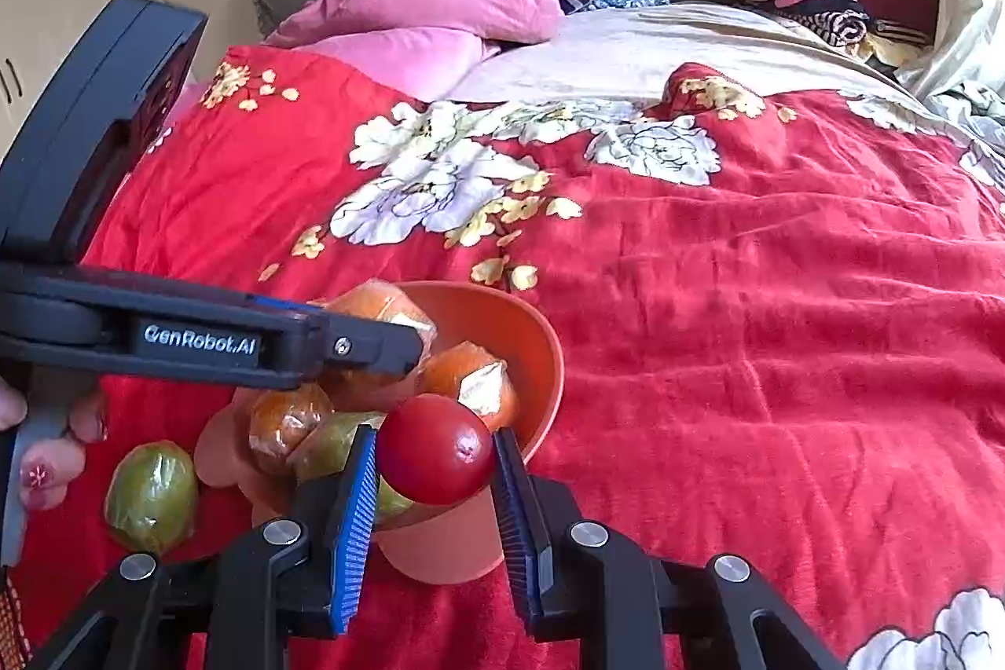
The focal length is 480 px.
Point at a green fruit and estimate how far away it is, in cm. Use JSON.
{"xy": [153, 495], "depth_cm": 17.2}
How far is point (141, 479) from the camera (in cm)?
17.2
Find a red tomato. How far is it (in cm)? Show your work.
Pixel: (437, 456)
Endpoints: (435, 394), (435, 504)
Size in the image = 504 - 394 = 110 px
Actual size ≈ 2.7 cm
Distance from the camera = focal length * actual size / size in the image = 480 * 2.7 / 110 = 11.8 cm
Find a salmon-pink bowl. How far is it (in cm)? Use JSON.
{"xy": [432, 545], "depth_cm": 14.0}
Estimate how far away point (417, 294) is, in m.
0.23
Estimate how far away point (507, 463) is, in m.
0.10
